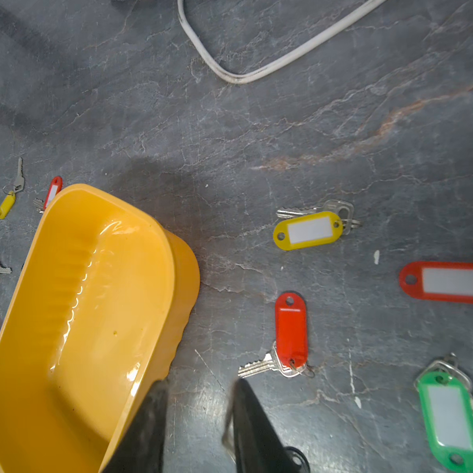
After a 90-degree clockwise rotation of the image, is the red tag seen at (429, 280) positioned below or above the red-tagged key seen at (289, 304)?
Below.
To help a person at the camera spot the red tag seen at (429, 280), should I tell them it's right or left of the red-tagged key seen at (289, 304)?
Right.
